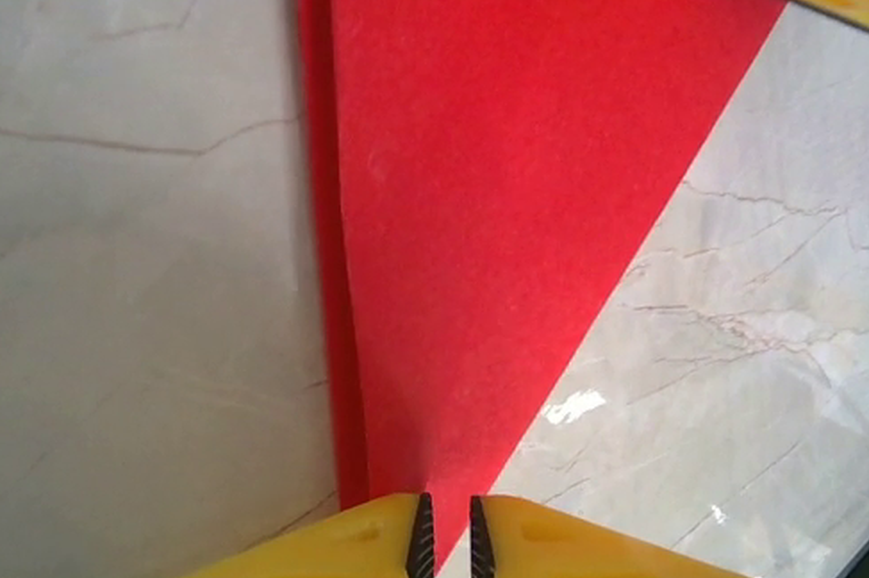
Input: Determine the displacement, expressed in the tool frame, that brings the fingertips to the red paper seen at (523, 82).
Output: 0.9cm to the right; 5.4cm up; 2.1cm forward.
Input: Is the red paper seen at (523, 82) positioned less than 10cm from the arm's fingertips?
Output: Yes.
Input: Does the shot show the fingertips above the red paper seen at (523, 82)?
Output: No.
